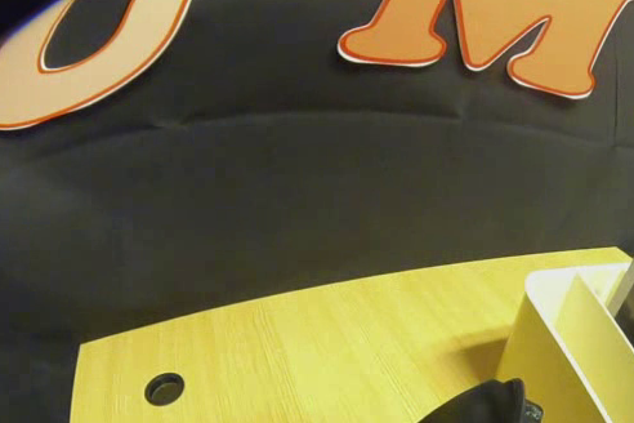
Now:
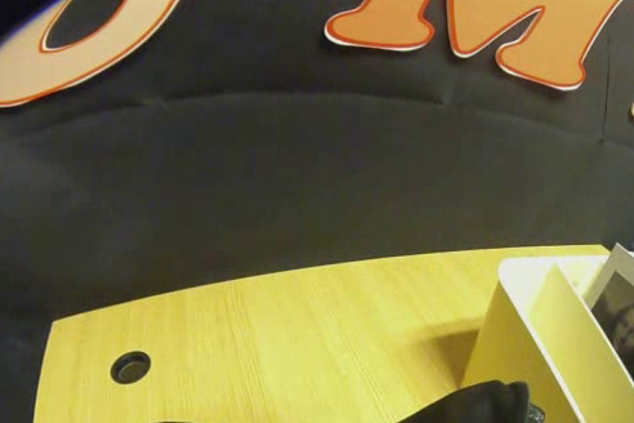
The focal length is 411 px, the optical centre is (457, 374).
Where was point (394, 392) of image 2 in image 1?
[426, 403]
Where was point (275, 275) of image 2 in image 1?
[300, 291]
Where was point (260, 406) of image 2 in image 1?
[297, 422]
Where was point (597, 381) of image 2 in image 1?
[623, 386]
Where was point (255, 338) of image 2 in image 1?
[287, 355]
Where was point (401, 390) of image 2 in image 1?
[432, 401]
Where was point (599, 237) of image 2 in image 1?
[616, 242]
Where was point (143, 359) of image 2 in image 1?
[176, 380]
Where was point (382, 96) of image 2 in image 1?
[398, 112]
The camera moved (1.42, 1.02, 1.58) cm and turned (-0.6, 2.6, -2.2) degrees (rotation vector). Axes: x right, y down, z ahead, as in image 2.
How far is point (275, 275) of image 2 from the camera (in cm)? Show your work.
Match in image 1: (300, 291)
Lens distortion: too large to triangulate
Depth by eye: about 59.6 cm
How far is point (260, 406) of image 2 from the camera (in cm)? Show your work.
Match in image 1: (297, 422)
Lens distortion: too large to triangulate
Depth by eye: about 43.4 cm
